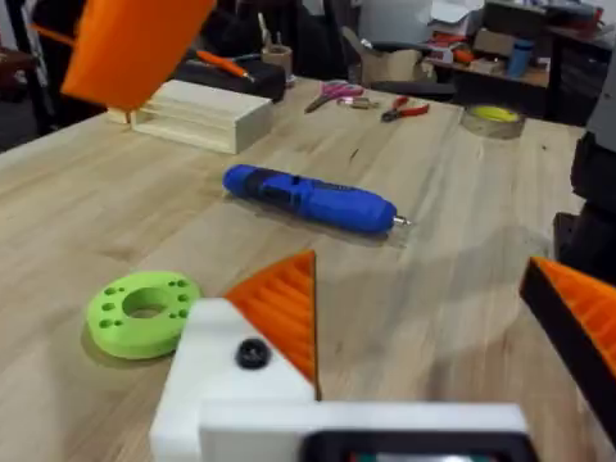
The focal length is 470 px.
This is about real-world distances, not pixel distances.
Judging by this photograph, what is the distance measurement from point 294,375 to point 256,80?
2.317ft

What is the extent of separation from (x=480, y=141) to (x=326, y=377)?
0.56 m

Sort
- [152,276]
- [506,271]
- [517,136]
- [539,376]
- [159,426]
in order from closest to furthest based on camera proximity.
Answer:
[159,426] < [539,376] < [152,276] < [506,271] < [517,136]

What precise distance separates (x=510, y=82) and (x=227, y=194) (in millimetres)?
2112

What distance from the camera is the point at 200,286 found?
0.43 meters

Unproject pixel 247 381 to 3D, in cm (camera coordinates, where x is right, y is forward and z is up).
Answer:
(-1.6, 12.4, -4.0)

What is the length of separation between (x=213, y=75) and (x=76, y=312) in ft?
1.71

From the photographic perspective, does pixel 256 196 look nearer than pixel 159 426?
No

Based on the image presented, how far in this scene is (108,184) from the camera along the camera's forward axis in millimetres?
576

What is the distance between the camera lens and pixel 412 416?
0.10 metres

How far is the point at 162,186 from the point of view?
581 mm

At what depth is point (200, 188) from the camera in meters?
0.58

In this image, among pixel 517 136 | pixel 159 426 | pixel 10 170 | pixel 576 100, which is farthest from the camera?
pixel 576 100

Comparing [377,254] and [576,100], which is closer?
[377,254]

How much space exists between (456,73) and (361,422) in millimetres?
2449

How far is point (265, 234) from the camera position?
50.5cm

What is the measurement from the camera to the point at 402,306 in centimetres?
42.1

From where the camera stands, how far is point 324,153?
2.273 ft

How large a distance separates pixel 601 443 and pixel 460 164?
442 millimetres

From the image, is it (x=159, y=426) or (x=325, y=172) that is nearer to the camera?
(x=159, y=426)

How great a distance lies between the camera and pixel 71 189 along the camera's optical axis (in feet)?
1.84

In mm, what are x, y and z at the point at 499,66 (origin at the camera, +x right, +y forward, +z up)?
(926, 2258, 795)

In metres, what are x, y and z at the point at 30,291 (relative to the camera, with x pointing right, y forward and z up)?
(-0.242, 0.408, -0.053)
